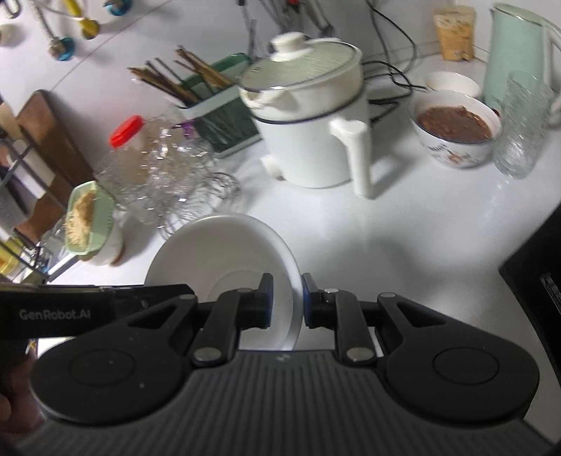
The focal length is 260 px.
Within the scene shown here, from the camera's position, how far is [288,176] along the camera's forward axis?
0.405m

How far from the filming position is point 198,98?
1.442ft

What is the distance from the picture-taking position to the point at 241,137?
0.516m

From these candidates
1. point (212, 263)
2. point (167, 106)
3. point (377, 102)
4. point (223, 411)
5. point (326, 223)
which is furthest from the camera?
point (377, 102)

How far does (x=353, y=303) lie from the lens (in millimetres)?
87

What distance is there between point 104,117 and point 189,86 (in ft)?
0.789

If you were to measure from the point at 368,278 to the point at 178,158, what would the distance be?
35.2 centimetres

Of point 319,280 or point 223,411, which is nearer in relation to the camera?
point 223,411

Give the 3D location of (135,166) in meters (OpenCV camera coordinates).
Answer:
(-0.274, -0.091, 0.419)

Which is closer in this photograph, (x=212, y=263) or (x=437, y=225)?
(x=212, y=263)

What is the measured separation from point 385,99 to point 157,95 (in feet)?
1.645

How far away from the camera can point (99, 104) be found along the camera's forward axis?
0.440 metres

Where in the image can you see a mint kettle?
(515,53)

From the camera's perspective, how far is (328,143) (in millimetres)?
323

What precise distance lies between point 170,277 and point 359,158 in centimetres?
23.3

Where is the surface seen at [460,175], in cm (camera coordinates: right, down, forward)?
(27.0, -6.2, 33.1)

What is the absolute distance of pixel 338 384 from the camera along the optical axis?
4.6 centimetres

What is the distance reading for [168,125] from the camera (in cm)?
44.8

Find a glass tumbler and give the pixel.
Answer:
(522, 122)
